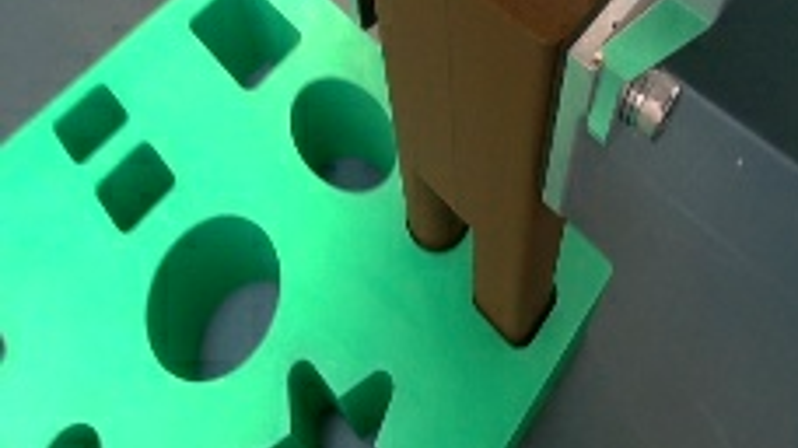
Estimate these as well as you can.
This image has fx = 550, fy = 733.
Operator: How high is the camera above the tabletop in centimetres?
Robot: ~24.9 cm.
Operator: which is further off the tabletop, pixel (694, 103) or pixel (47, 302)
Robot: Pixel (47, 302).
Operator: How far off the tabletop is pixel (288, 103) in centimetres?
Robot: ~4.8 cm.
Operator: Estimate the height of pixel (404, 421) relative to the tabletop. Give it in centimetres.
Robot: ~4.9 cm.
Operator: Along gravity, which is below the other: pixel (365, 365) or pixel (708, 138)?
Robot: Pixel (708, 138).
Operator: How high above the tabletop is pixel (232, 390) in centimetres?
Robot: ~4.9 cm.
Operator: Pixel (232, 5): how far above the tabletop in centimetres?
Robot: ~3.7 cm.
